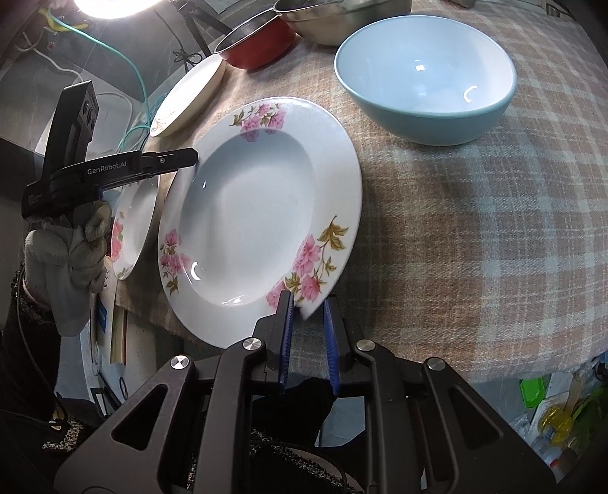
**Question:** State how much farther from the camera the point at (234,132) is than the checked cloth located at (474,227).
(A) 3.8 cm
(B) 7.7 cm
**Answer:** B

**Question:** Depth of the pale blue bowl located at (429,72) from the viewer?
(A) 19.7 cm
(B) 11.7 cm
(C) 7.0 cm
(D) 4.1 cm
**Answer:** B

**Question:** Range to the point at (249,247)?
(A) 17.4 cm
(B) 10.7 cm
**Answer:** A

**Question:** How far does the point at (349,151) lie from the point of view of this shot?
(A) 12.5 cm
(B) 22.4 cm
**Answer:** A

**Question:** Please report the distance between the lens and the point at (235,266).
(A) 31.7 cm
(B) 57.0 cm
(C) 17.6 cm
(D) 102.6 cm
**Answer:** C

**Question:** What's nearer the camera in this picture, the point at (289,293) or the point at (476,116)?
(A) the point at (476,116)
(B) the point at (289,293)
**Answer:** A

